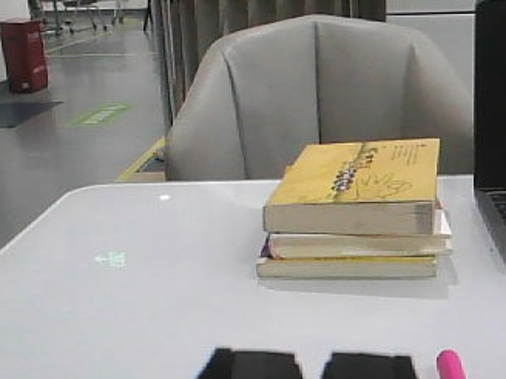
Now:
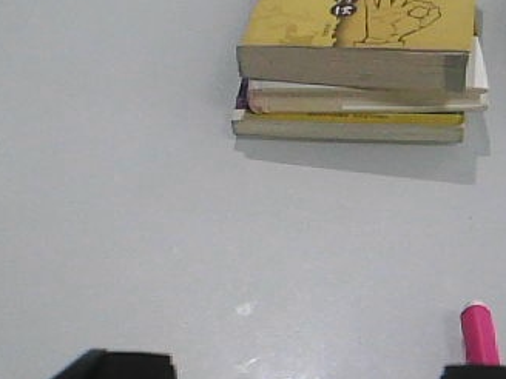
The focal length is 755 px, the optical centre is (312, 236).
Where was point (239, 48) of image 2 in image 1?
[265, 208]
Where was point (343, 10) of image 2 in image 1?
[340, 187]
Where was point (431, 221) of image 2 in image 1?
[414, 319]
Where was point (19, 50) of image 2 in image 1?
[90, 240]
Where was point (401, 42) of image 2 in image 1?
[383, 198]
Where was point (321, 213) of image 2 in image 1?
[327, 317]
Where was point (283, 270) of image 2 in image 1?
[297, 347]
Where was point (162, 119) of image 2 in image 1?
[201, 272]
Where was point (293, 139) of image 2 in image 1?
[304, 279]
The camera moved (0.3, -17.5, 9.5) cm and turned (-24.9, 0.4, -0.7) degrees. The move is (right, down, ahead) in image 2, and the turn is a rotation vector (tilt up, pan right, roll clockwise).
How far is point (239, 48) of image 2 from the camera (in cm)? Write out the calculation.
In image 1: (265, 208)
Lens distortion: small
Corrected for the turn = (265, 208) rotated by (24.9, -0.4, 0.7) degrees = (256, -150)
Disparity in y = -150 − 48 = -198 px
Pixels from centre = -150 − 236 = -386 px
Depth = (focal length × move down − pixels from centre × move ahead) / disparity = (755 × (-17.5) − (-386) × 9.5) / (-198) = (-13212.5 − (-3667)) / (-198) = -9545.5 / (-198) = 48.2 cm
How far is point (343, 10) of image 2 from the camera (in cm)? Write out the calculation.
In image 1: (340, 187)
Lens distortion: small
Corrected for the turn = (340, 187) rotated by (24.9, -0.4, 0.7) degrees = (341, -175)
Disparity in y = -175 − 10 = -185 px
Pixels from centre = -175 − 236 = -411 px
Depth = (focal length × move down − pixels from centre × move ahead) / disparity = (755 × (-17.5) − (-411) × 9.5) / (-185) = (-13212.5 − (-3904.5)) / (-185) = -9308 / (-185) = 50.3 cm
